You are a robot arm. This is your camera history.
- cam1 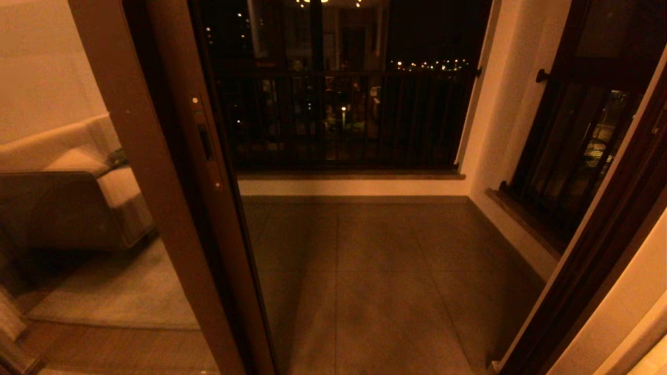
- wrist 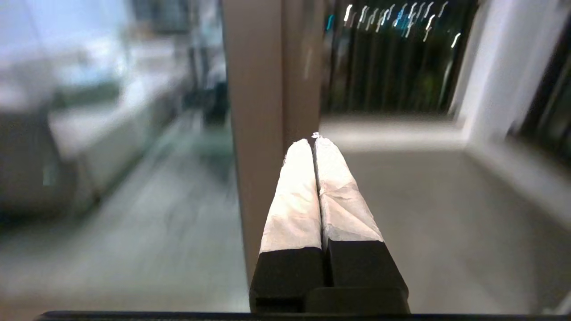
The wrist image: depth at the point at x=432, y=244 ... 4 feet
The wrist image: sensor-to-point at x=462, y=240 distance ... 4 feet
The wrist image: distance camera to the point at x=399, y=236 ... 5 feet
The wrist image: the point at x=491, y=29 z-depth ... 7 feet
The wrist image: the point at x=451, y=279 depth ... 4 feet
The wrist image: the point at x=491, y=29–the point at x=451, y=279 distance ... 6 feet
